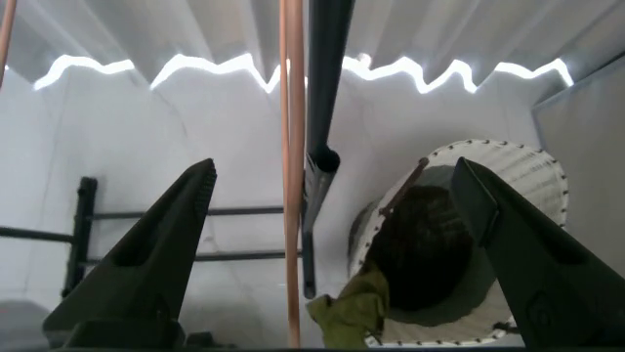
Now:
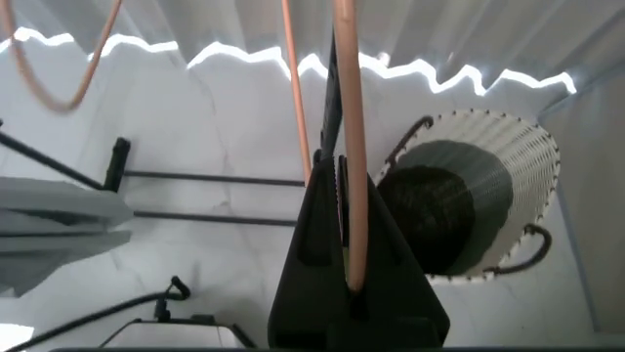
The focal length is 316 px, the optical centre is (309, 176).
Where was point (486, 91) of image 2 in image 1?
[477, 88]
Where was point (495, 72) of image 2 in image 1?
[487, 68]
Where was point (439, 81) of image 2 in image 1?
[427, 81]
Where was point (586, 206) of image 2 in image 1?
[586, 207]
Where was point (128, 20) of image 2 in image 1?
[71, 40]
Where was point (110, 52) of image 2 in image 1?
[60, 77]
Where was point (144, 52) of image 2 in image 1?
[98, 74]
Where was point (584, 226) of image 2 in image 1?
[584, 227]
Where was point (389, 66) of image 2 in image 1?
[371, 67]
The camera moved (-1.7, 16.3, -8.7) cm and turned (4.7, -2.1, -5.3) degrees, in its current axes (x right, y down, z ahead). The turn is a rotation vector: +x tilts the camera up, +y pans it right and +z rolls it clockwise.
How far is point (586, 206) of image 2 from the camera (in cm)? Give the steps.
Match in image 1: (586, 207)
Lens distortion: small
Without the rotation = (586, 207) rotated by (-4.7, 2.1, 5.3) degrees = (606, 262)
Parallax in y = 262 - 206 = 56 px
Pixels from centre = 262 - 176 = 86 px
Depth = (focal length * move down - pixels from centre * move ahead) / parallax = (316 * 16.3 - 86 * (-8.7)) / 56 = (5150.8 - (-748.2)) / 56 = 5899 / 56 = 105.3 cm
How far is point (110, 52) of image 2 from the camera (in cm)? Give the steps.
Match in image 1: (60, 77)
Lens distortion: small
Without the rotation = (60, 77) rotated by (-4.7, 2.1, 5.3) degrees = (92, 86)
Parallax in y = 86 - 52 = 34 px
Pixels from centre = 86 - 176 = -90 px
Depth = (focal length * move down - pixels from centre * move ahead) / parallax = (316 * 16.3 - (-90) * (-8.7)) / 34 = (5150.8 - 783) / 34 = 4367.8 / 34 = 128.5 cm
